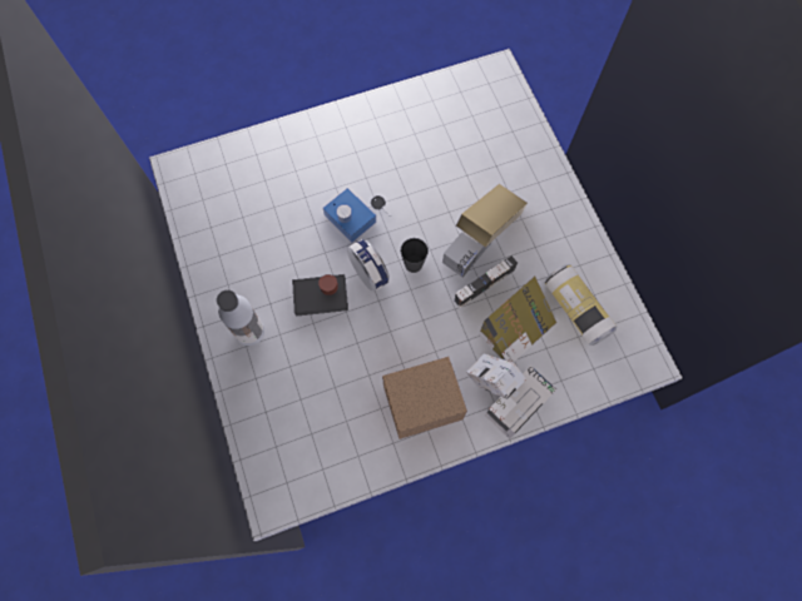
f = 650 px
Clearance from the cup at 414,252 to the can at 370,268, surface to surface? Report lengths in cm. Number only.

3.3

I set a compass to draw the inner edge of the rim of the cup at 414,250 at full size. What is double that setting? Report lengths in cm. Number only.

4.5

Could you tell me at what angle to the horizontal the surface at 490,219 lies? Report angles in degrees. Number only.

29

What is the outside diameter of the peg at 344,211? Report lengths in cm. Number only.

2.4

